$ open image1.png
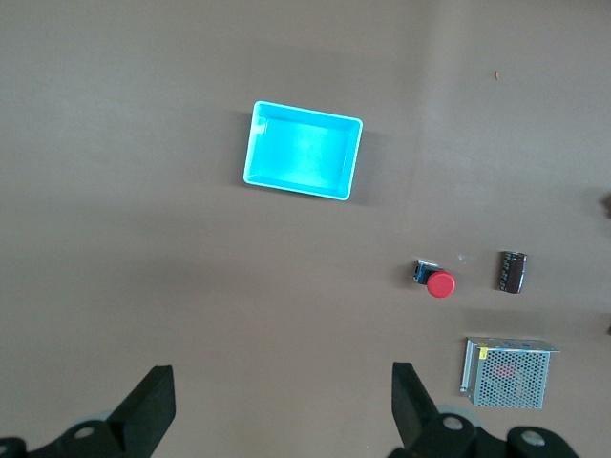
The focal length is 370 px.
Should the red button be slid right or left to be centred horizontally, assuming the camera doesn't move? left
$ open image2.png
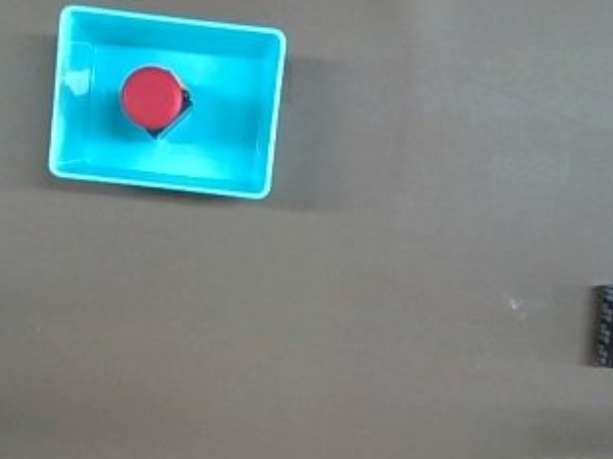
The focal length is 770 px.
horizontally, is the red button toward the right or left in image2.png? left
